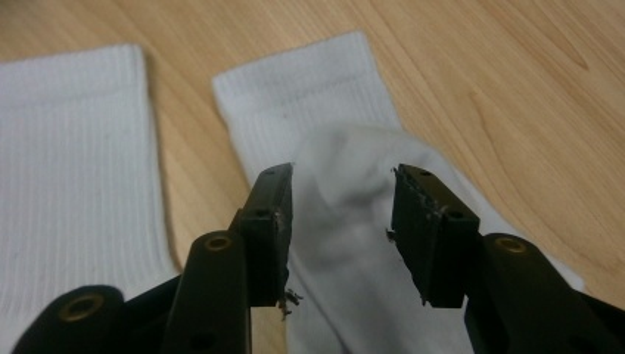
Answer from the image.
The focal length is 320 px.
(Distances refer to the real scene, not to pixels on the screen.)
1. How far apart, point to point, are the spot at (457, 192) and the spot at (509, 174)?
~1.1 inches
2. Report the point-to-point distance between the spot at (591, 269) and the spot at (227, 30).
~7.6 inches
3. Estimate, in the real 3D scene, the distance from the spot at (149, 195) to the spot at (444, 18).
~6.3 inches
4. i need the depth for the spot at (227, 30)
~5.8 inches
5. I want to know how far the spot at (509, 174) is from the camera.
~5.6 inches
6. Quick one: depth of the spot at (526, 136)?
~5.8 inches
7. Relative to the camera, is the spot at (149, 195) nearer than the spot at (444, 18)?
Yes
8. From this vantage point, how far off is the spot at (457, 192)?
~5.4 inches
